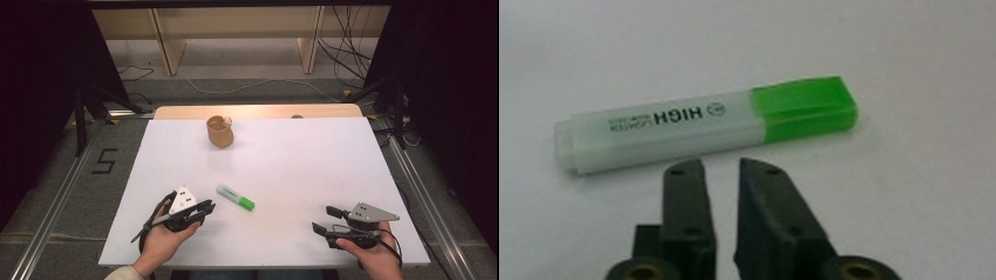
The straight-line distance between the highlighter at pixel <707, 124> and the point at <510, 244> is 3.6 inches.
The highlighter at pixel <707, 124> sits 7.8 inches from the camera.
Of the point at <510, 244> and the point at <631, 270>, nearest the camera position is the point at <631, 270>.
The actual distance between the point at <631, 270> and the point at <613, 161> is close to 4.9 inches.
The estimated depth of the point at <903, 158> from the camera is 8.6 inches.
